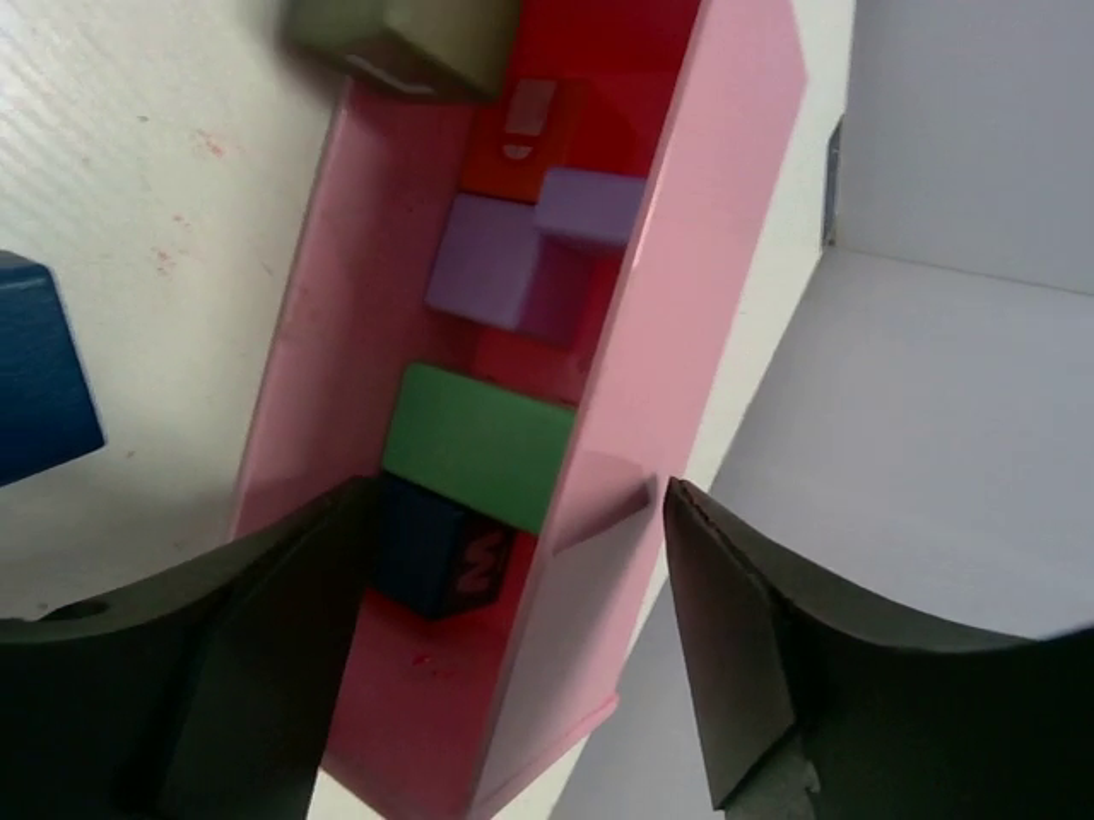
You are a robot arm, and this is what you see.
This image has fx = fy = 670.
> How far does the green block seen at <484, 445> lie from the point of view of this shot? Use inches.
6.3 in
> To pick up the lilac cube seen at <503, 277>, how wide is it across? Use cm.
3.8 cm
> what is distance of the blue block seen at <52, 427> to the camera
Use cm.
9.5 cm
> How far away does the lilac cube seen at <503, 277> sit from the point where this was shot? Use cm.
15.8 cm
